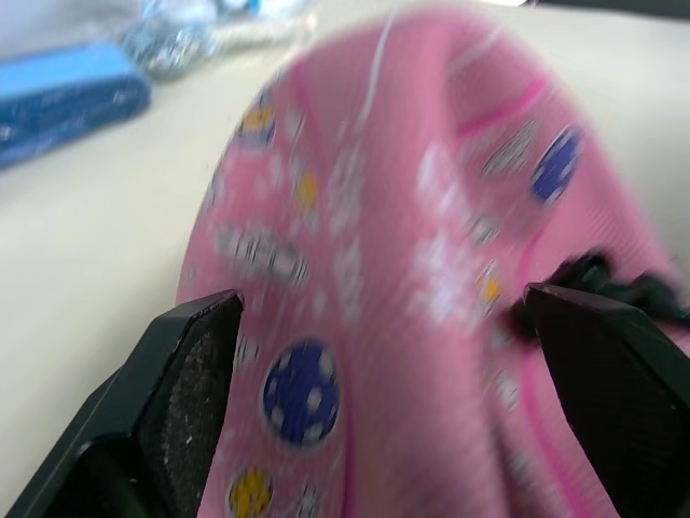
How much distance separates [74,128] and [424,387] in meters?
0.440

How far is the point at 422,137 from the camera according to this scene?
0.079 metres

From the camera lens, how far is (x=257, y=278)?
0.116m

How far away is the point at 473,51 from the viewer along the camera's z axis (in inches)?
3.96

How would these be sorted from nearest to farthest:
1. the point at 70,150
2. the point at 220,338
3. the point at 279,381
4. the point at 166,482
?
the point at 166,482
the point at 220,338
the point at 279,381
the point at 70,150

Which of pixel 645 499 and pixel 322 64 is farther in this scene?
pixel 322 64

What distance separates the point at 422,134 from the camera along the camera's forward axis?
0.259 feet

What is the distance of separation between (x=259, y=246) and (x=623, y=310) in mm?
84

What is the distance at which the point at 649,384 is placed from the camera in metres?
0.063

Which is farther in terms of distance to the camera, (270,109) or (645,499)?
(270,109)

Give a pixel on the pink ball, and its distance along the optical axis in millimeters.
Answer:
[399,249], 72 millimeters

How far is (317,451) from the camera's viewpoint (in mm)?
100

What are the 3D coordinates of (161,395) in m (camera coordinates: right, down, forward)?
(-0.027, 0.019, 0.061)

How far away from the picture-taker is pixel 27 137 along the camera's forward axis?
0.366 m

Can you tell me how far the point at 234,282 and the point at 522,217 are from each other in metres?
0.083

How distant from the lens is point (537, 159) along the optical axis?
0.388 ft

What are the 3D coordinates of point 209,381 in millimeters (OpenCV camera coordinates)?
(-26, 22, 80)

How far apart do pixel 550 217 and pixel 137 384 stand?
114 millimetres
